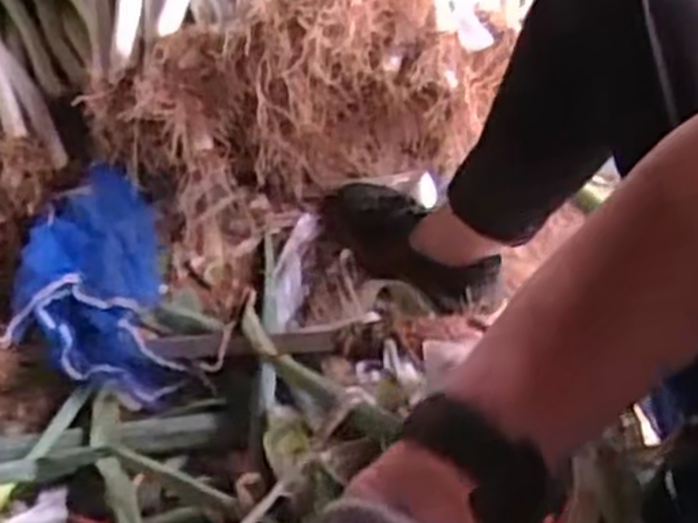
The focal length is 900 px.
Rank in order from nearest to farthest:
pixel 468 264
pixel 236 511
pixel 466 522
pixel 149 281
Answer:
pixel 466 522 < pixel 236 511 < pixel 468 264 < pixel 149 281

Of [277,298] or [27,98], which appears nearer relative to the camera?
[277,298]

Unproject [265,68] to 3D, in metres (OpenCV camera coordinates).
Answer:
(-0.084, -0.194, 0.901)

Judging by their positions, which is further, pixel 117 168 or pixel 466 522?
pixel 117 168

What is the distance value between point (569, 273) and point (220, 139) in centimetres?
66.9

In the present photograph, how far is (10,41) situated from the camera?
1175mm

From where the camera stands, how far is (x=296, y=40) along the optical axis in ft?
2.89

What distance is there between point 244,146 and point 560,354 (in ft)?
2.34

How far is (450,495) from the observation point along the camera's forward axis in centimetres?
34.2

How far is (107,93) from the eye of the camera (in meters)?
0.98

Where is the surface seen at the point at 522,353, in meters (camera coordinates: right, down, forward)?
(0.071, 0.037, 0.368)

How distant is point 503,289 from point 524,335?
1.933 ft

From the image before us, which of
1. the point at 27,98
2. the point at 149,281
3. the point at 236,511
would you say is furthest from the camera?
the point at 27,98

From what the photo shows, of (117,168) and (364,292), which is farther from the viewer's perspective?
(117,168)

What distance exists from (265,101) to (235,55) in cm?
5.6

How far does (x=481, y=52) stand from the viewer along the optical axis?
92.5cm

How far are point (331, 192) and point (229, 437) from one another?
312 mm

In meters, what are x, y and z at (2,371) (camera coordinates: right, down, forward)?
(-0.336, 0.106, 0.893)

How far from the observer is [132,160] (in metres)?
0.99

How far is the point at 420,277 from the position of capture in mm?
893

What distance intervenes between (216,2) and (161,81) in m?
0.16

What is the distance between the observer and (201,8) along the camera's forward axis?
104.8 centimetres

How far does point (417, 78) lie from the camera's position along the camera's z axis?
2.990 ft
